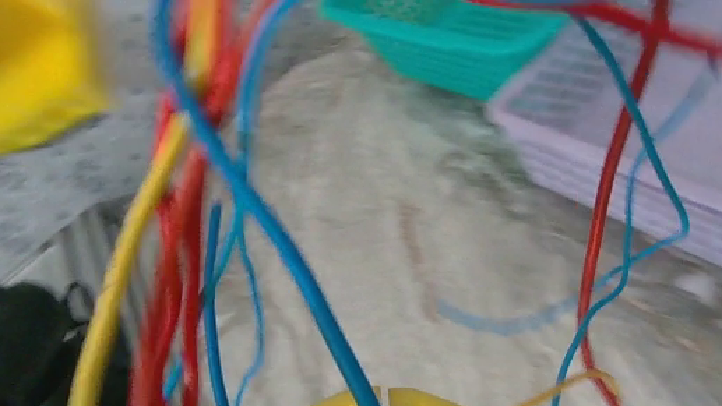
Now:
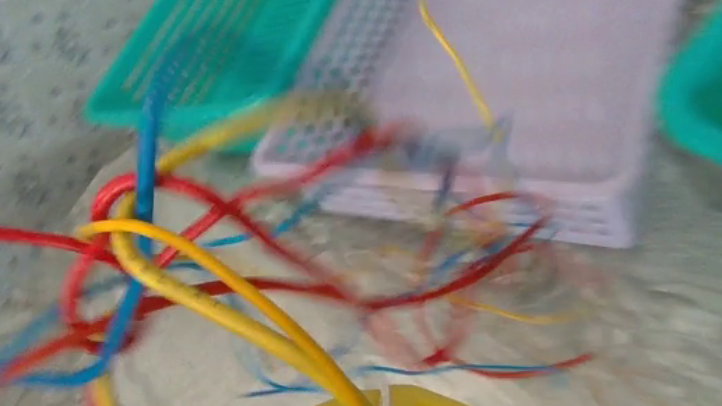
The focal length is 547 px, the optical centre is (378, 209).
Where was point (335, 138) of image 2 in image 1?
[568, 109]
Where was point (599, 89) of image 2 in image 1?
out of view
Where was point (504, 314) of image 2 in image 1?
[720, 363]
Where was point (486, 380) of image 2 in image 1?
out of view
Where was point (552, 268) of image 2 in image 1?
out of view
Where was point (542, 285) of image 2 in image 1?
out of view
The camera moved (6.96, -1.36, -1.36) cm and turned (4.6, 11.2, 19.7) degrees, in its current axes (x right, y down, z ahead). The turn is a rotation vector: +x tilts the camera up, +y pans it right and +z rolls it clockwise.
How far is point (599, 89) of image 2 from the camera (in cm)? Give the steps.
Match in image 1: out of view, so can't triangulate
Depth: about 37.6 cm
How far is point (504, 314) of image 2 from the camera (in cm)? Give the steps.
Match in image 1: (720, 363)
Lens distortion: small
With the camera's turn undone = (720, 363) rotated by (-4.6, -11.2, -19.7) degrees = (627, 295)
Shift in x = 627 - 504 = 123 px
Pixels from centre = 627 - 378 = 249 px
Depth = (focal length * move right - pixels from centre * move ahead) / shift = (547 * 6.96 - 249 * (-1.36)) / 123 = (3807.12 - (-338.64)) / 123 = 4145.76 / 123 = 33.7 cm
